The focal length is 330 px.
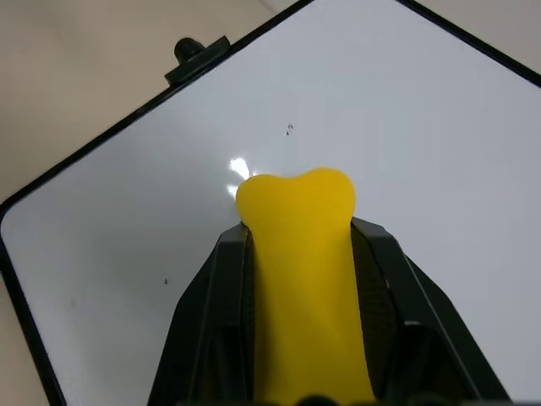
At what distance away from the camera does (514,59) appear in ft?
0.41

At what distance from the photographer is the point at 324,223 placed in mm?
94

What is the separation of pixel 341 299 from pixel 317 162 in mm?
47

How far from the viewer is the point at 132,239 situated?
107 millimetres

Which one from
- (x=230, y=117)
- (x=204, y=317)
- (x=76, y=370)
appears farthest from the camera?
(x=230, y=117)

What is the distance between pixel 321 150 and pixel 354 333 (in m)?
0.06

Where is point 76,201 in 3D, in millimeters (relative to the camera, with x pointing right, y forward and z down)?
(-65, 114, 0)

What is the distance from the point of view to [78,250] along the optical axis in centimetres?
10.6

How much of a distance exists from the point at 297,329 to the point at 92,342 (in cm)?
5.7

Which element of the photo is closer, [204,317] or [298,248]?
[204,317]

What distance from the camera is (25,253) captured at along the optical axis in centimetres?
10.7

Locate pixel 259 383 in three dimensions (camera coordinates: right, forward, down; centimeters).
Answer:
(-0.2, 8.3, 4.5)

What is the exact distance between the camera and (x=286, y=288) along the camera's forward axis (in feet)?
0.29

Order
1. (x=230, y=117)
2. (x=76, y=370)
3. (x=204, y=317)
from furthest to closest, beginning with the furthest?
(x=230, y=117) → (x=76, y=370) → (x=204, y=317)

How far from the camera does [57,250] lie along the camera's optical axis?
106 mm

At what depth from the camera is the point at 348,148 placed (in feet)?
0.37

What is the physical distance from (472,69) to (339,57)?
47mm

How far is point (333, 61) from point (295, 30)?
22 mm

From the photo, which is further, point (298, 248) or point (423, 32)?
point (423, 32)

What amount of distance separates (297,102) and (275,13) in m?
0.06

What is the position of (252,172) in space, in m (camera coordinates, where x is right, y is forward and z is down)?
(-0.005, 0.114, -0.010)

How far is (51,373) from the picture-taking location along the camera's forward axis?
3.59 inches
